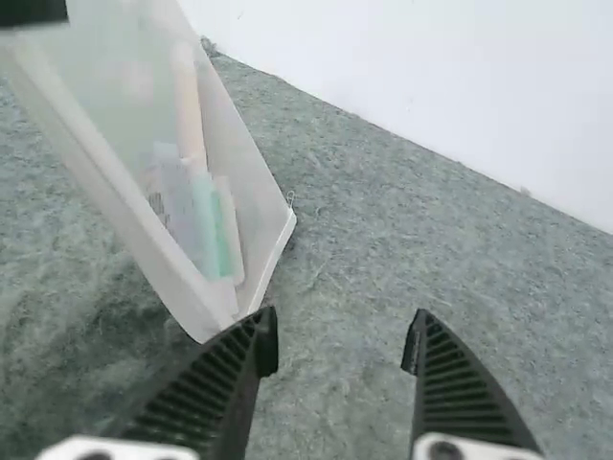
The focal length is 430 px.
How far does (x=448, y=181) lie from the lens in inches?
15.07

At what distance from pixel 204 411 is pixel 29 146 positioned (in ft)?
1.037

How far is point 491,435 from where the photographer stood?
0.079 meters

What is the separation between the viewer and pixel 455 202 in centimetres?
36.1

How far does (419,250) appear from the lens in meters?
0.312

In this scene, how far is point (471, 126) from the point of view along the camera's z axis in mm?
397

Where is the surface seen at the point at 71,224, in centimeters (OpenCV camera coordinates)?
(-15.6, -0.4, 27.8)

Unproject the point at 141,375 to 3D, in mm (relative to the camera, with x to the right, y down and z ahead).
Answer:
(-88, 73, 220)

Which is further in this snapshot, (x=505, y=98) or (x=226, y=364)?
(x=505, y=98)

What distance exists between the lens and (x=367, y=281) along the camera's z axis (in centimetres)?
28.5

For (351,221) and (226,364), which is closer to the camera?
(226,364)

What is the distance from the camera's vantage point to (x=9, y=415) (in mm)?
199

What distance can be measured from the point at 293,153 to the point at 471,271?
0.174 meters

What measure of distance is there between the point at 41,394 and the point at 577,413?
283mm

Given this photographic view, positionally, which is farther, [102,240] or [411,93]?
[411,93]

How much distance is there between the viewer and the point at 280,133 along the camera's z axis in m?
0.390

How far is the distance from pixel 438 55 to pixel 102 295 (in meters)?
0.330
